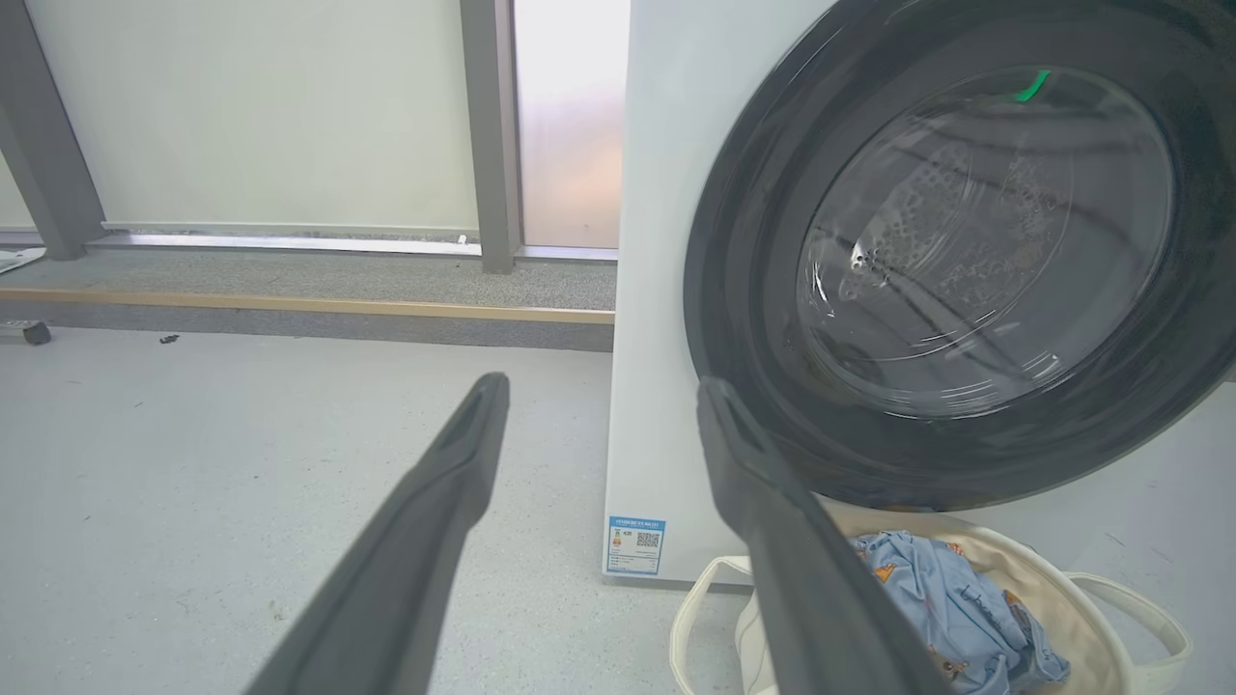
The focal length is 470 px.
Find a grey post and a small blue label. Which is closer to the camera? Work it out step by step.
Grey post: pixel (495, 239), depth ≈ 116.9 cm
Small blue label: pixel (637, 534), depth ≈ 54.0 cm
Compare the depths: 54.0 < 116.9
Answer: small blue label
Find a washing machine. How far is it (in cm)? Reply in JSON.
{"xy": [929, 242], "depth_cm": 39.8}
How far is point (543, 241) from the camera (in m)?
1.24
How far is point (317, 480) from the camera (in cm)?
72.8
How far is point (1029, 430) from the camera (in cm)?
40.9
